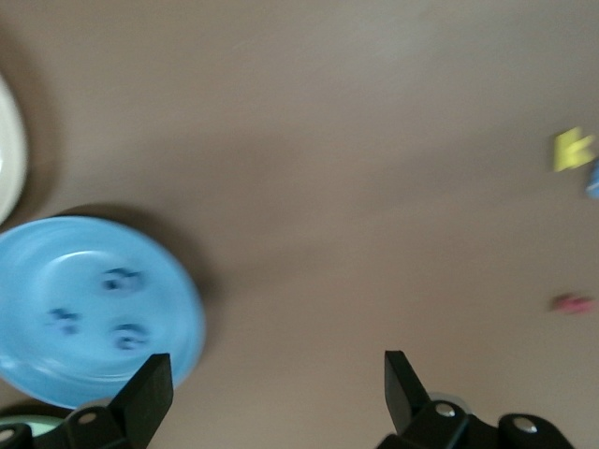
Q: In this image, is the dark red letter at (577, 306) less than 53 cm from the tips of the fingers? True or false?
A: true
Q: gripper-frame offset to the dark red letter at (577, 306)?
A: right 30.2 cm / down 4.9 cm / forward 20.6 cm
